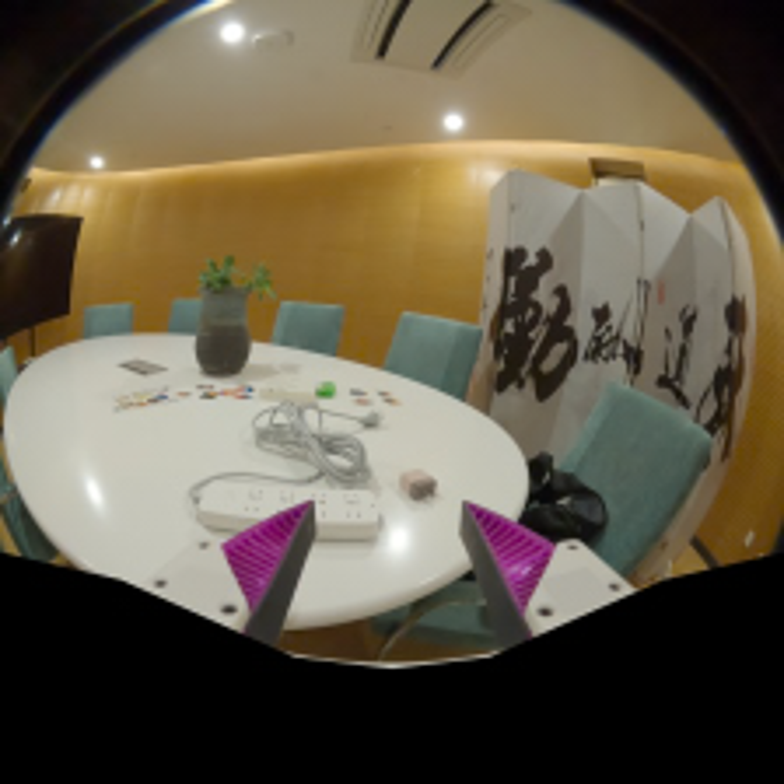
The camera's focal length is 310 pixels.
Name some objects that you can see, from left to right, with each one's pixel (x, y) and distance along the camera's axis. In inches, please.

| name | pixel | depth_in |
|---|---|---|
| teal chair | [183, 316] | 70.3 |
| green plant | [215, 278] | 30.3 |
| grey vase | [222, 337] | 32.7 |
| white power strip | [232, 505] | 12.3 |
| teal chair | [299, 323] | 72.9 |
| pink cube | [418, 484] | 17.0 |
| teal chair | [432, 351] | 56.7 |
| black bag | [561, 505] | 20.9 |

